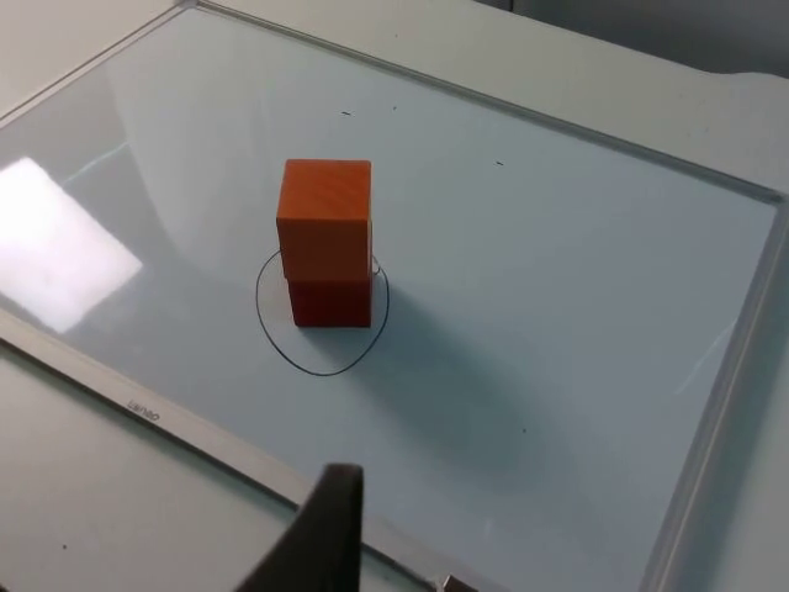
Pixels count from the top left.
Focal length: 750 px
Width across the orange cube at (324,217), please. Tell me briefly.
Around 5.0 cm across.
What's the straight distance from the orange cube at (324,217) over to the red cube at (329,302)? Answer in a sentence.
It's about 7.3 cm.
